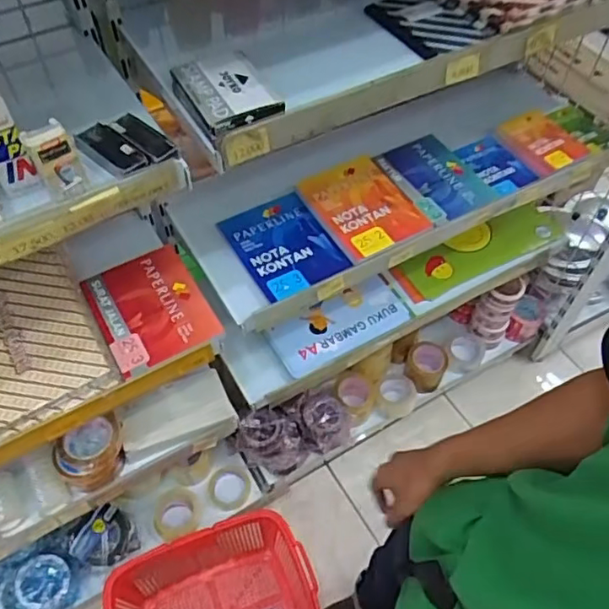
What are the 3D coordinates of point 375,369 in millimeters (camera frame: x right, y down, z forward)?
(178, 161, 1453)

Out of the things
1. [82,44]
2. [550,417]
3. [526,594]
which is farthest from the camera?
[82,44]

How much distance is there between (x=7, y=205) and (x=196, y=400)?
61.2cm

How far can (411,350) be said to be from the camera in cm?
149.4

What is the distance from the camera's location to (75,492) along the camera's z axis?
1.007 metres

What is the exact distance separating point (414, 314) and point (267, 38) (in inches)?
24.88

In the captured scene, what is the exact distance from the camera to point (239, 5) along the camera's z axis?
984 mm

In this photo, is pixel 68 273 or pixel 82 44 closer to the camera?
pixel 82 44

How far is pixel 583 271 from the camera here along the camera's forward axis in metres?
1.499

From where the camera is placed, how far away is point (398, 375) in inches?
59.06

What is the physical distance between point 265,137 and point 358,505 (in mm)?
1102

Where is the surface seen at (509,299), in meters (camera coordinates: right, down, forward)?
(0.503, -0.013, 1.429)

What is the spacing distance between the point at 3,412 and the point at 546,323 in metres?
1.304

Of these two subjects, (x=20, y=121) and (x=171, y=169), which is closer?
(x=171, y=169)

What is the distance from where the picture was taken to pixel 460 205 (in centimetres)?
103.8

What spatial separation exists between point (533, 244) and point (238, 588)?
1077 millimetres

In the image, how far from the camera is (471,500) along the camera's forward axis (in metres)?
0.544

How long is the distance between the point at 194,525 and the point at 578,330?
1187mm

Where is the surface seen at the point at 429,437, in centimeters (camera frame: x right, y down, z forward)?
(33.6, 35.6, 155.8)

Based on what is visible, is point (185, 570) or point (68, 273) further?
point (185, 570)

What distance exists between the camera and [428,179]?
107.3 cm

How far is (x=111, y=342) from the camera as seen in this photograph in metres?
0.851

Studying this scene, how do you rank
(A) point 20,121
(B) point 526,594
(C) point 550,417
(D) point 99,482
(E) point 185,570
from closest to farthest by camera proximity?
(B) point 526,594 < (C) point 550,417 < (A) point 20,121 < (D) point 99,482 < (E) point 185,570
